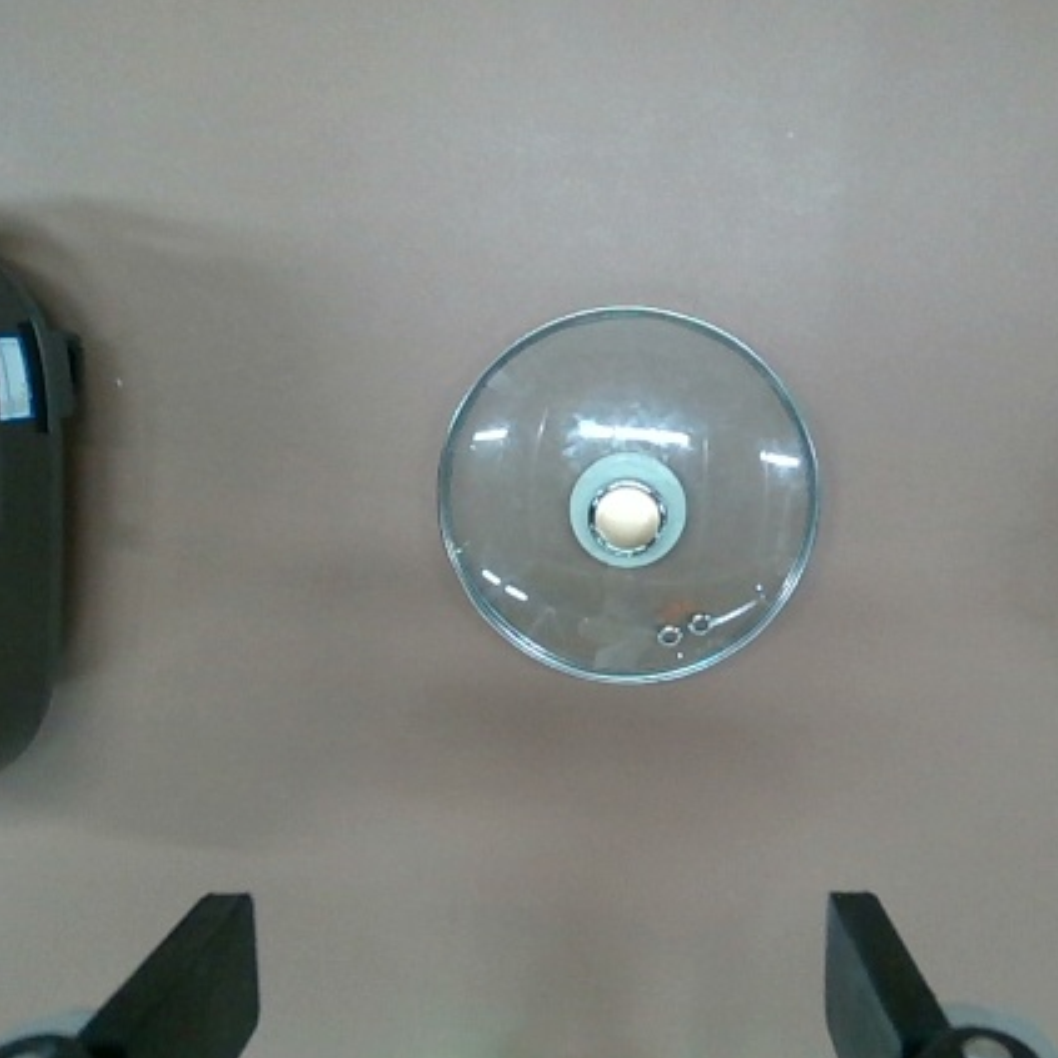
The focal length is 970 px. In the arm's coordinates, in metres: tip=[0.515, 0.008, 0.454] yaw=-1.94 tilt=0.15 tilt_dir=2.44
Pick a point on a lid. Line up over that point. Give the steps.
Lid: at (629, 496)
Spot straight below the gripper: (623, 491)
Gap right in the image ≈ 0.003 m
Gap up in the image ≈ -0.003 m
Image right, in the arm's axes = (cos(yaw), sin(yaw)) = (cos(-1.94), sin(-1.94)) = (-0.361, -0.933)
Image up, in the arm's axes = (-sin(yaw), cos(yaw)) = (0.933, -0.361)
Move = gap right × image right + gap up × image up = 0.003 × (-0.361, -0.933) + (-0.003) × (0.933, -0.361) = (-0.004, -0.002) m
Goal = tip + move = (0.515, 0.008) + (-0.004, -0.002) = (0.511, 0.006) m
Length of the move = √((-0.004)² + (-0.002)²) = 0.004 m
Lined up to begin with (within 0.02 m)? 0.004 < 0.02, so yes
